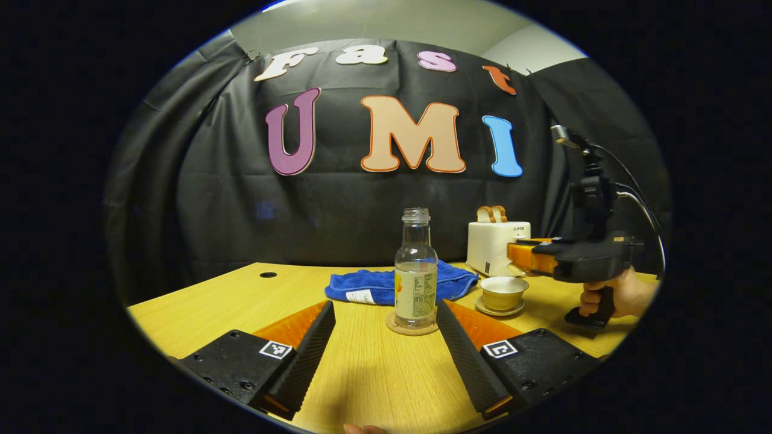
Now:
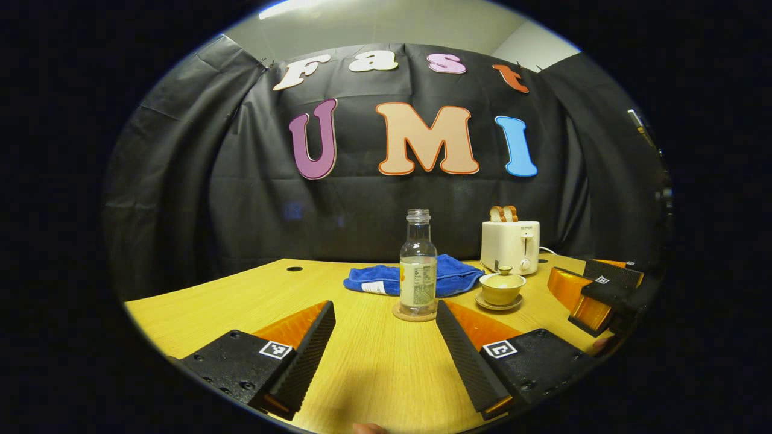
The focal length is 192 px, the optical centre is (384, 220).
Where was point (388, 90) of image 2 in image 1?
[375, 84]
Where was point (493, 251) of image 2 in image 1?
[481, 253]
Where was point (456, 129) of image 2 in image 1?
[443, 126]
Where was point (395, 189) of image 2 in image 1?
[377, 187]
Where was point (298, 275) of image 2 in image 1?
[273, 282]
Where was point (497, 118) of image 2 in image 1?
[484, 117]
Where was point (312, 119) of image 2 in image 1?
[291, 110]
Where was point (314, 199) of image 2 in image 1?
[288, 197]
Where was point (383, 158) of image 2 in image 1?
[366, 154]
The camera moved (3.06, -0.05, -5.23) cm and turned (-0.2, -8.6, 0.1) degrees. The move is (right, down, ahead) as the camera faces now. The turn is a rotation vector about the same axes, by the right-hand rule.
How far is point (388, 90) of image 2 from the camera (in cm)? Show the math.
In image 1: (375, 84)
Lens distortion: too large to triangulate
Estimated depth ≈ 61.2 cm
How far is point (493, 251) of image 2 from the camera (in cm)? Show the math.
In image 1: (481, 253)
Lens distortion: too large to triangulate
Estimated depth ≈ 48.9 cm
